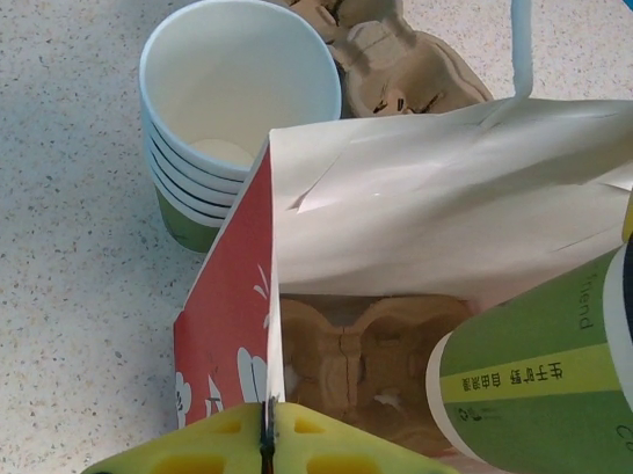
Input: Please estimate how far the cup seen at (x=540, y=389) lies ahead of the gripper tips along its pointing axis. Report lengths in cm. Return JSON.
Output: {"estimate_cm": 3.6}
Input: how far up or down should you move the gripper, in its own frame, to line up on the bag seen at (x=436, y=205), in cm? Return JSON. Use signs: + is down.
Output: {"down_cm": -1.2}
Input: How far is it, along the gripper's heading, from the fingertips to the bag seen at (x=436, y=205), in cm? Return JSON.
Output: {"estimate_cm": 10.0}
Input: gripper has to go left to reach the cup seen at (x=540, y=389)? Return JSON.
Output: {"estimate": false}
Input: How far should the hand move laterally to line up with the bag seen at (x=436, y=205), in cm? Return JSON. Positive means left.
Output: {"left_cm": -6.5}
